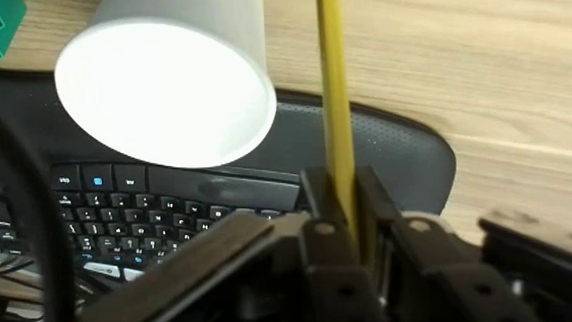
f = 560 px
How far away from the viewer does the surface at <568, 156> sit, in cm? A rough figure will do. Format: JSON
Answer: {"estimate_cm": 40}
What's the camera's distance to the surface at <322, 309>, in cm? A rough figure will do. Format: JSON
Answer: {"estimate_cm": 10}
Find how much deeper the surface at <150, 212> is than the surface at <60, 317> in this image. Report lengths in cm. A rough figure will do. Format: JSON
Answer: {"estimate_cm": 33}
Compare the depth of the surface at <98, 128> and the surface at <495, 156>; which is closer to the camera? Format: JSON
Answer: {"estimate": "surface at <98, 128>"}
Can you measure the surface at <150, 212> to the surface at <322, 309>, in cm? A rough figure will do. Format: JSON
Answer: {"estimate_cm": 34}
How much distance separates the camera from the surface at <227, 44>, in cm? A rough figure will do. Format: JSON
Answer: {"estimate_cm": 19}
